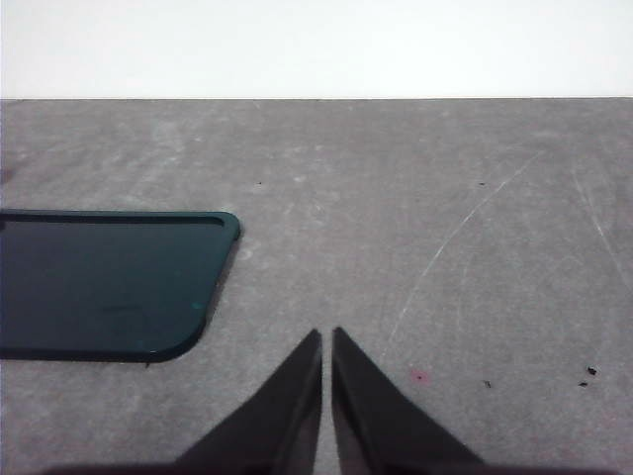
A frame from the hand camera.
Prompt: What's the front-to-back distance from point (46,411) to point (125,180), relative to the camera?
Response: 22.9 centimeters

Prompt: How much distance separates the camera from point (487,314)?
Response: 29.3 centimeters

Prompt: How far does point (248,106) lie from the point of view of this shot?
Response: 66.5 centimeters

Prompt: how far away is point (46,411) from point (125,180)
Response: 28.1 centimeters

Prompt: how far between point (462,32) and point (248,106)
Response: 32.2 centimeters

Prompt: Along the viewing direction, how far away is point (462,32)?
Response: 62.8 centimeters

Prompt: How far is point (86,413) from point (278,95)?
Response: 54.9 centimeters

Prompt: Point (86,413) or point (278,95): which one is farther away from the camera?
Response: Point (278,95)

